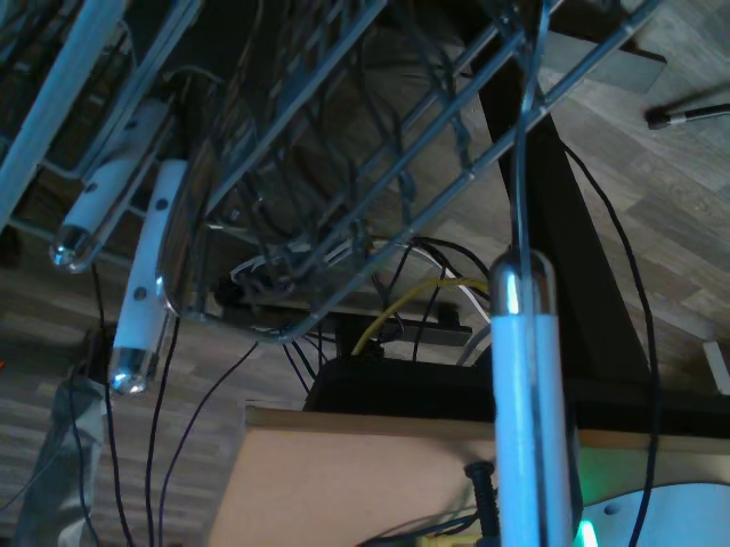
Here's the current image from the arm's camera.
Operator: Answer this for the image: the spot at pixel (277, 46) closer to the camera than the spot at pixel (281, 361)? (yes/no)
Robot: yes
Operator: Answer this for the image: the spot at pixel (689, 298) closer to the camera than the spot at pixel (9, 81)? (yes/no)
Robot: no
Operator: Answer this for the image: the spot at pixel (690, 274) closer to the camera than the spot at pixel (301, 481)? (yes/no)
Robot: no
